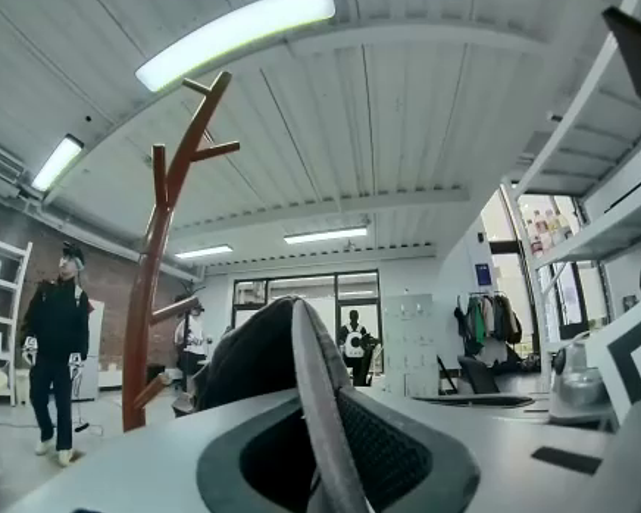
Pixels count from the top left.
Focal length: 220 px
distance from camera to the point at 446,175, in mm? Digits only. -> 2300
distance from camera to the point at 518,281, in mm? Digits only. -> 3515
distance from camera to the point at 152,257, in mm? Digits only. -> 260
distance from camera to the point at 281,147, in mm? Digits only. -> 2046
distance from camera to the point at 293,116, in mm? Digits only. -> 1731
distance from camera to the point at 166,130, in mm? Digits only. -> 1678
